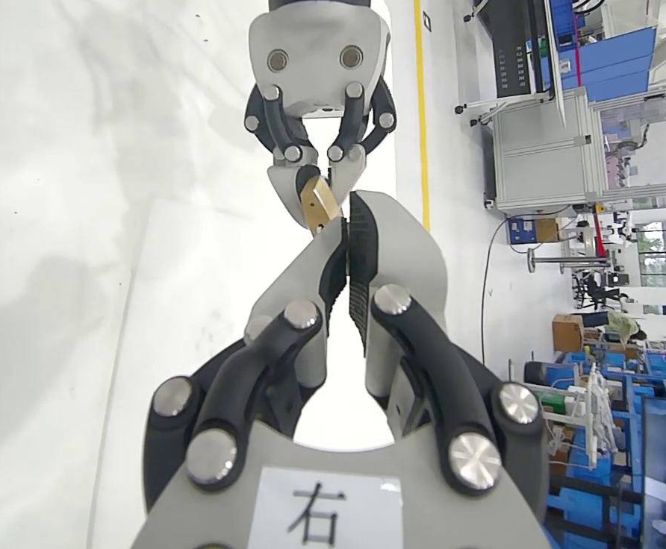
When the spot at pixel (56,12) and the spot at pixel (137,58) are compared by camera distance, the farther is the spot at pixel (137,58).
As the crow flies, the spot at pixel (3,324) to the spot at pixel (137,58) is 8.9 in.
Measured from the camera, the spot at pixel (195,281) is 12.7 in away.
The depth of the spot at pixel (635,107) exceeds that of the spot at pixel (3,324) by 88.0 in.
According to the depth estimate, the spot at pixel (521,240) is 142.3 in from the camera.
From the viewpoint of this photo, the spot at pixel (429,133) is 90.7 in away.
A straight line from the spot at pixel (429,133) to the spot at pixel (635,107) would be 67.9 in long.
